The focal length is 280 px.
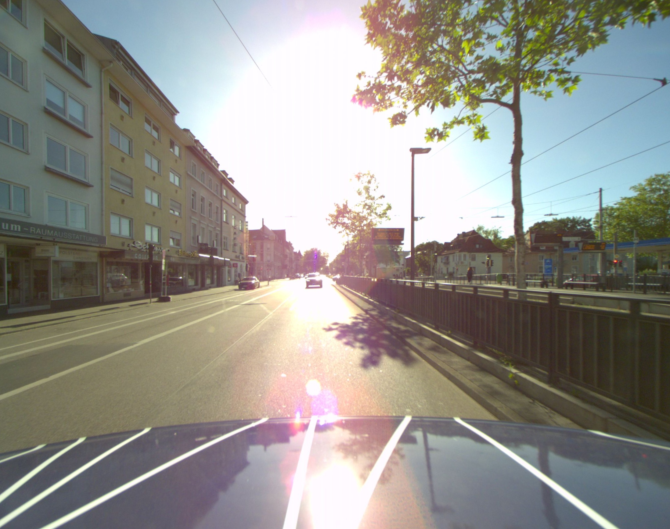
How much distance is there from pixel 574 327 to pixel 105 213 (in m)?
22.6

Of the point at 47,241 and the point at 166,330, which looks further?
the point at 47,241

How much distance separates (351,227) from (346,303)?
183 inches

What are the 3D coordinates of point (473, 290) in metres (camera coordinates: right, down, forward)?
(10.63, 2.03, 22.25)

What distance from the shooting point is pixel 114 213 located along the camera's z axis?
652 inches

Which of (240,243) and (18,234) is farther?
(240,243)

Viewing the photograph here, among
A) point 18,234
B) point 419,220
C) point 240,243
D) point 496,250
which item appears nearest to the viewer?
point 18,234

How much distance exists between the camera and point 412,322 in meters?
7.16

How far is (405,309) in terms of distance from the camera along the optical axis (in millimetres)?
7772

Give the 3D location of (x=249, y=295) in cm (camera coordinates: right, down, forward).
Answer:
(-732, 262, 2300)

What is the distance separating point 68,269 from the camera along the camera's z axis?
1321 centimetres

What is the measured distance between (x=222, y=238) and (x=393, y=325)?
3290cm

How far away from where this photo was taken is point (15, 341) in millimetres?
7176

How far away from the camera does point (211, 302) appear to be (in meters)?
17.4

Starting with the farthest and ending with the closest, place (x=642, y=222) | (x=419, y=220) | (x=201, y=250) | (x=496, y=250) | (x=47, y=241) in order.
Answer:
(x=496, y=250), (x=642, y=222), (x=201, y=250), (x=419, y=220), (x=47, y=241)

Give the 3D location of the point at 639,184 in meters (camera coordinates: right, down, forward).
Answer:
(50.24, -13.05, 50.86)

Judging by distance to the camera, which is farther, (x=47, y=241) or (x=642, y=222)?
(x=642, y=222)

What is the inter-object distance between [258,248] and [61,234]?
6688 cm

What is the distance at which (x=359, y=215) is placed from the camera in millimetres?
17502

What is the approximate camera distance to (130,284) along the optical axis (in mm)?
18434

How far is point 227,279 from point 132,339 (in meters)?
32.2

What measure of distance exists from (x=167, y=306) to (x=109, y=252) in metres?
4.72

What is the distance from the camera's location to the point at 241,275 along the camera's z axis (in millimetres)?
43541
